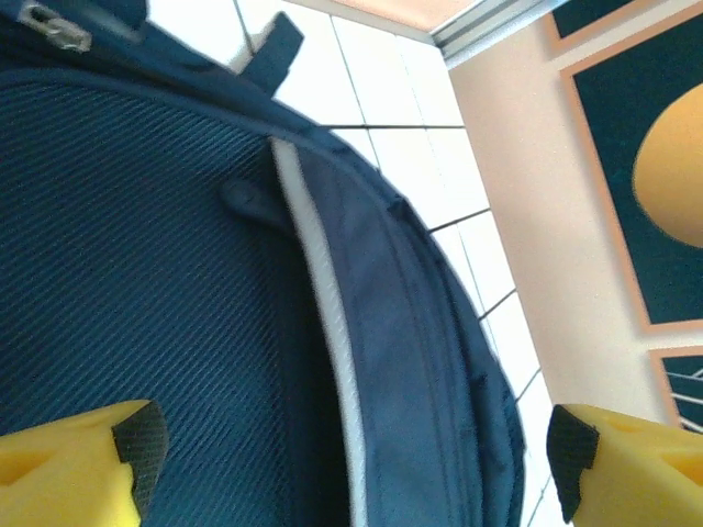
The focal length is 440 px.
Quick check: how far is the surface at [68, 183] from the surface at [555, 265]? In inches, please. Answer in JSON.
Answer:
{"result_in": 21.9}
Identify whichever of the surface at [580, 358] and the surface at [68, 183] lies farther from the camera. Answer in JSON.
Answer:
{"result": "surface at [580, 358]"}
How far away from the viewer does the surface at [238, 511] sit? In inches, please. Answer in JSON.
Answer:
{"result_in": 4.8}
